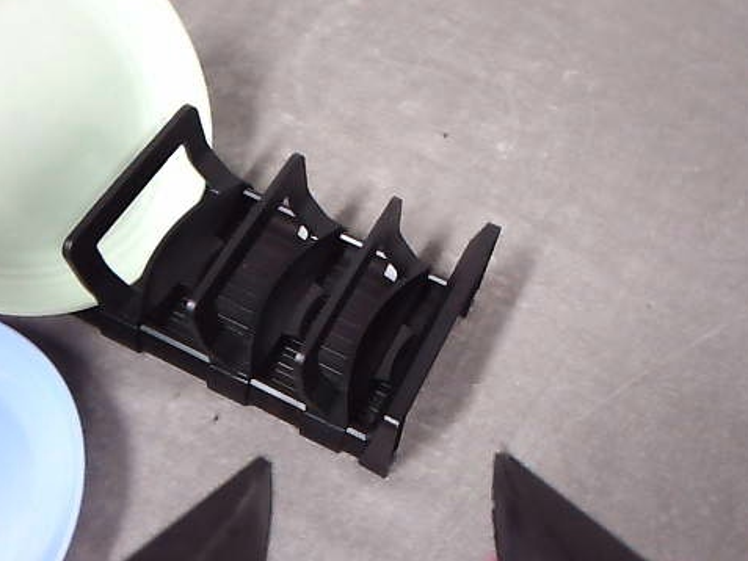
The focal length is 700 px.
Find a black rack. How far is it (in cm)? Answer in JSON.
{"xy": [317, 326], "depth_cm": 31.7}
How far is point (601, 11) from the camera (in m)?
0.540
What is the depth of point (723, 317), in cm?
42.2
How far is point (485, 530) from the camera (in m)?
0.356
